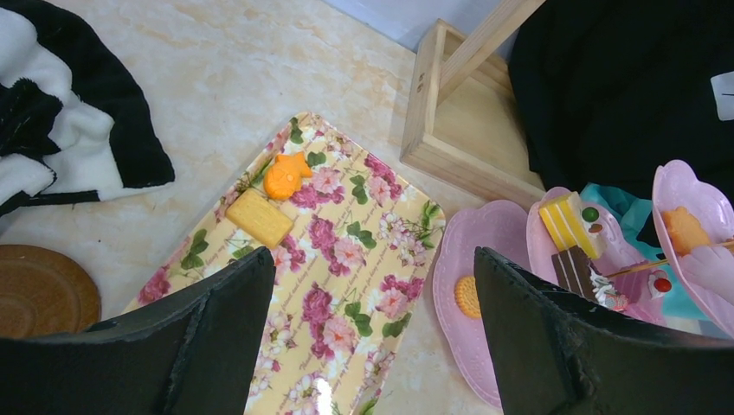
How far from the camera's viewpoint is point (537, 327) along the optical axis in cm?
9.1

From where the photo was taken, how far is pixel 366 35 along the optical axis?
538 mm

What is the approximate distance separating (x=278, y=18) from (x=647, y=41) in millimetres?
445

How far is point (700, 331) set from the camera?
629mm

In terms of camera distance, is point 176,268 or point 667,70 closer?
point 176,268

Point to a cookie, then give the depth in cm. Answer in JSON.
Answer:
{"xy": [467, 296], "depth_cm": 41.9}

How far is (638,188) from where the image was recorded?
48.0 cm

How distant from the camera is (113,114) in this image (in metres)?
0.314

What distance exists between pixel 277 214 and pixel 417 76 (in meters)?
0.298

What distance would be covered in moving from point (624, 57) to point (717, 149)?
0.487 ft

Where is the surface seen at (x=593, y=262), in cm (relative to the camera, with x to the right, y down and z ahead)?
(20.9, 5.2, 35.1)

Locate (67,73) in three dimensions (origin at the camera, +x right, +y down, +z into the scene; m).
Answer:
(-0.243, -0.107, 0.294)

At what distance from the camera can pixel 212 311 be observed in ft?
0.306

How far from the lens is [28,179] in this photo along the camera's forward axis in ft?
0.844

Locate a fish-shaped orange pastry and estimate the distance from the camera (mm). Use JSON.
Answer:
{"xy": [286, 174], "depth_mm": 370}

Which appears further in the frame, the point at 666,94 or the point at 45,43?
the point at 666,94

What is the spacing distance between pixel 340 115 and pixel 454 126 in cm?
17.7

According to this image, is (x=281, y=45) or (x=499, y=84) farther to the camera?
(x=499, y=84)

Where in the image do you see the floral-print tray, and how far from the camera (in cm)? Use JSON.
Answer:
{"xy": [346, 259], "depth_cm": 37.9}

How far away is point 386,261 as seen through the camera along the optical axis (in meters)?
0.402
